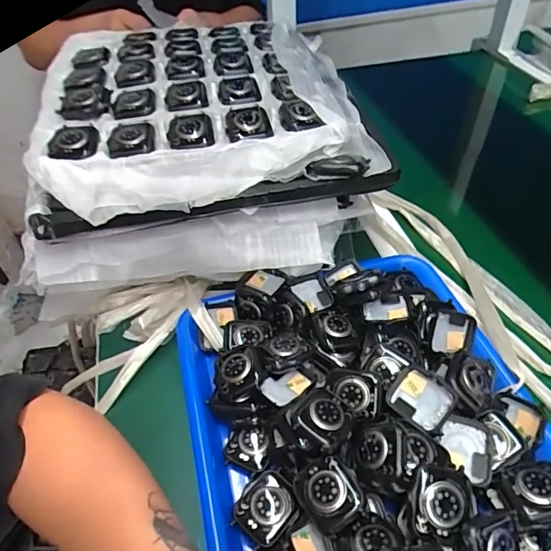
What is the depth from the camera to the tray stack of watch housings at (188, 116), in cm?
49.5
